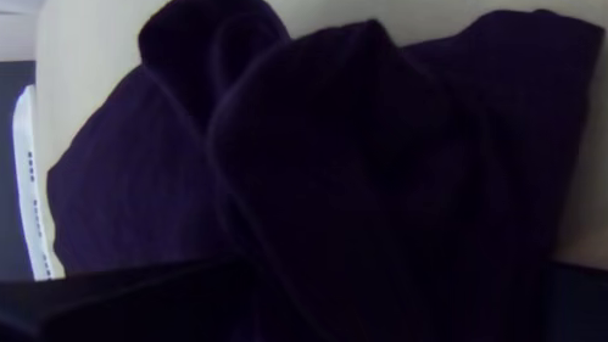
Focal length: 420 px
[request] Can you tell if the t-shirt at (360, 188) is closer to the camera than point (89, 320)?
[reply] No.
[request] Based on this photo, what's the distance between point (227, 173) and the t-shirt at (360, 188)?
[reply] 1.0 inches
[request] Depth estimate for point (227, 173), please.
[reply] 3.1 inches from the camera.
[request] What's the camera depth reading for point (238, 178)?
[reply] 3.1 inches, roughly.
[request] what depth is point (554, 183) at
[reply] 3.1 inches, roughly.
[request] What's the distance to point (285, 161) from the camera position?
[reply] Its depth is about 3.1 inches.
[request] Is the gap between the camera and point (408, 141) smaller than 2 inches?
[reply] No.
